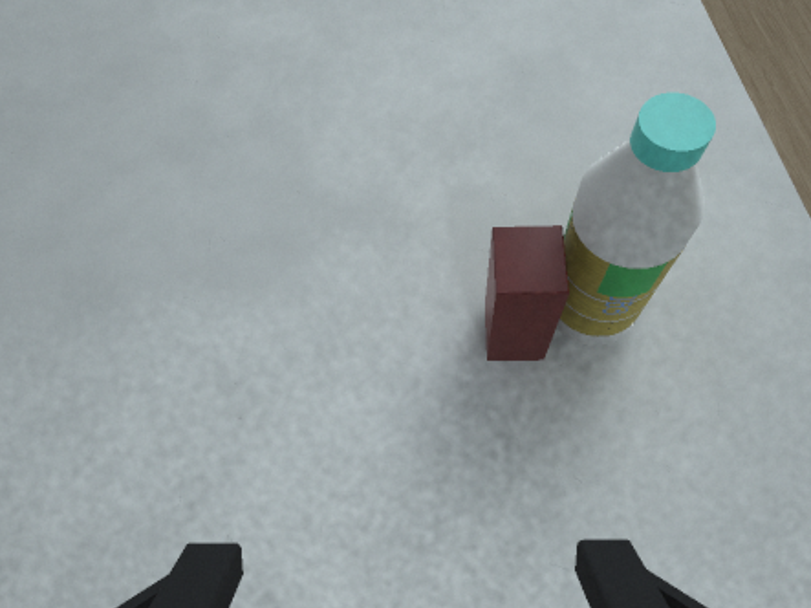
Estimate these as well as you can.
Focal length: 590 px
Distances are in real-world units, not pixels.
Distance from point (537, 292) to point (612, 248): 40 millimeters
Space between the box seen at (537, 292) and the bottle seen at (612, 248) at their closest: 4 millimeters
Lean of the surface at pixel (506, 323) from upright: 0°
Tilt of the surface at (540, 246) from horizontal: 0°
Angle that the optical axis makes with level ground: 64°
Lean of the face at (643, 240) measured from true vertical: 25°
